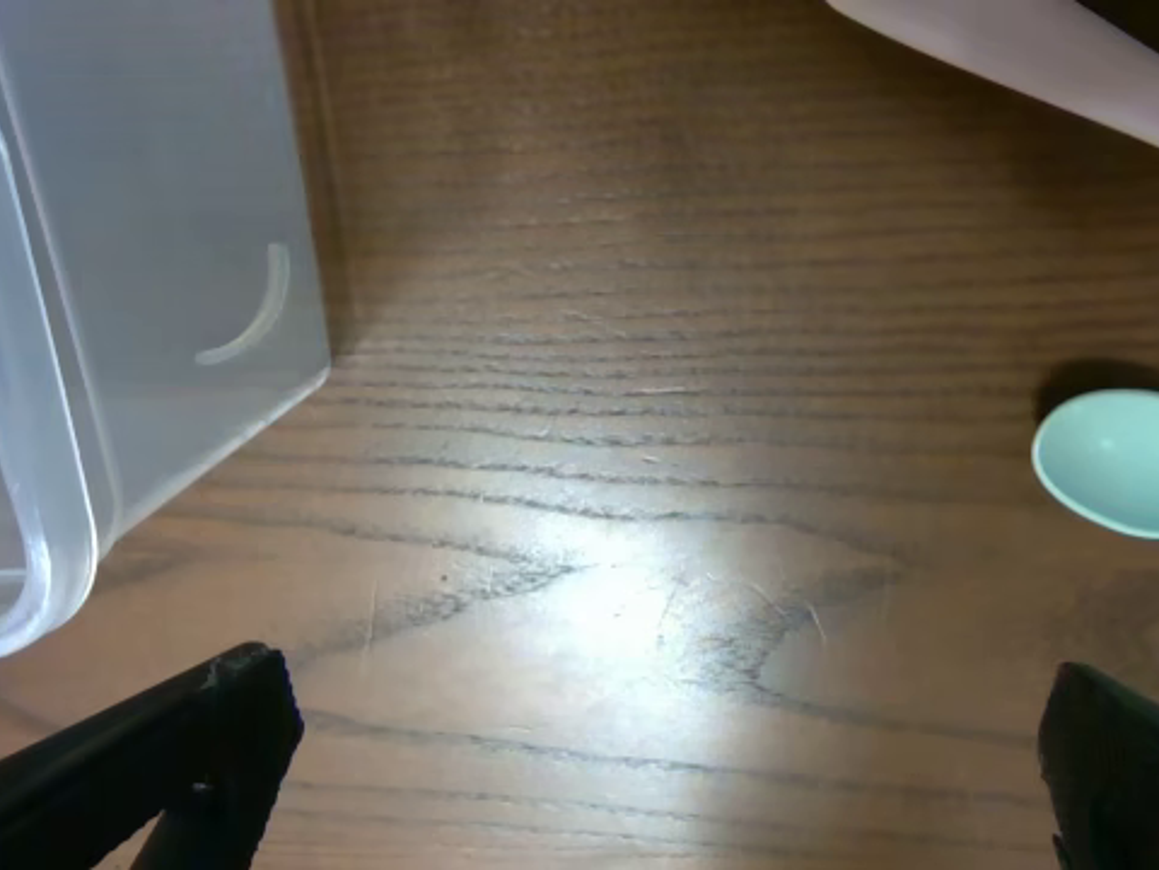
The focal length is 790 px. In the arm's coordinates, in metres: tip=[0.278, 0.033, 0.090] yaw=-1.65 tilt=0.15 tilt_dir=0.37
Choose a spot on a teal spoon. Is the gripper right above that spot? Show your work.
Teal spoon: at (1143, 462)
Where the gripper would land: (686, 450)
Error right in the picture ≈ 0.104 m
Error up in the picture ≈ 0.003 m
Picture right, in the arm's axes = (cos(yaw), sin(yaw)) = (cos(-1.65), sin(-1.65)) = (-0.079, -0.997)
Picture up, in the arm's axes = (-sin(yaw), cos(yaw)) = (0.997, -0.079)
Move = error right × picture right + error up × picture up = 0.104 × (-0.079, -0.997) + 0.003 × (0.997, -0.079) = (-0.005, -0.104) m
Goal = tip + move = (0.278, 0.033) + (-0.005, -0.104) = (0.273, -0.071) m
Length of the move = √((-0.005)² + (-0.104)²) = 0.104 m
Lined up (within 0.02 m)? 0.104 ≥ 0.02, so no
